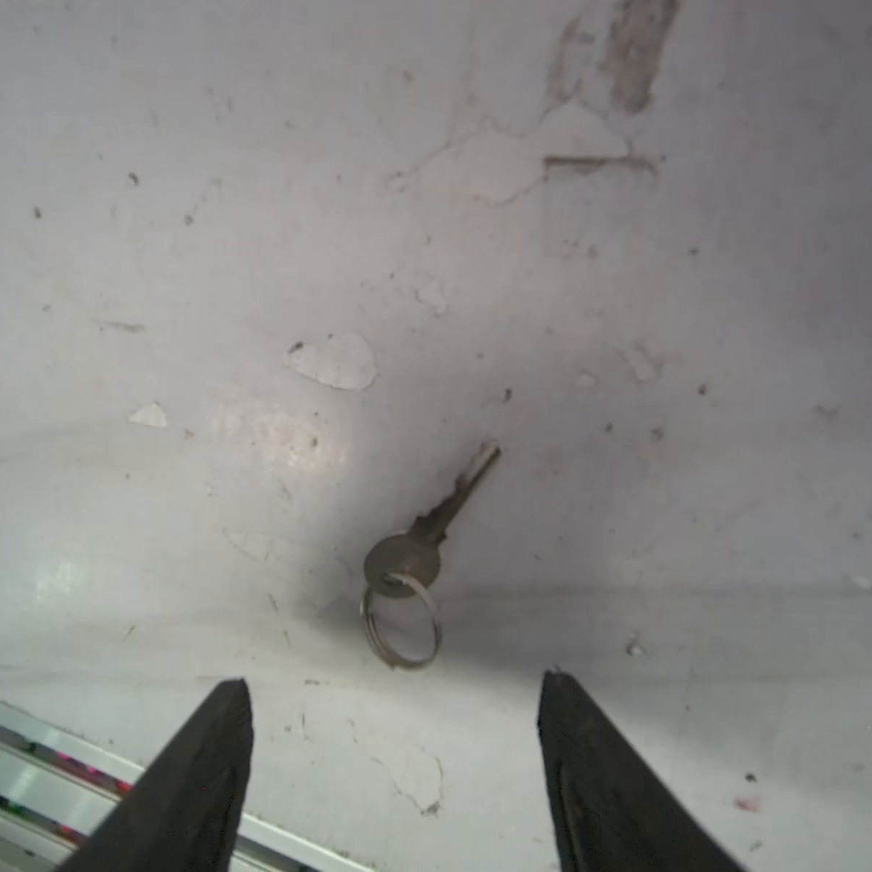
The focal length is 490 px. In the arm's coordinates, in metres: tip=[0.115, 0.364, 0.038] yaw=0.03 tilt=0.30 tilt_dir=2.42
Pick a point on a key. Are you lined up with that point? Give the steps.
Key: pixel (407, 552)
Spot straight below the gripper: (405, 632)
Gap right in the image ≈ 0.001 m
Gap up in the image ≈ 0.020 m
Image right, in the arm's axes = (cos(yaw), sin(yaw)) = (cos(0.03), sin(0.03)) = (1.000, 0.030)
Image up, in the arm's axes = (-sin(yaw), cos(yaw)) = (-0.030, 1.000)
Move = gap right · image right + gap up · image up = 0.001 · (1.000, 0.030) + 0.020 · (-0.030, 1.000) = (0.000, 0.020) m
Goal = tip + move = (0.115, 0.364) + (0.000, 0.020) = (0.115, 0.384) m
Distance to move = √(0.000² + 0.020²) = 0.02000 m
Lined up (within 0.02 m)? 0.02000 ≥ 0.02, so no
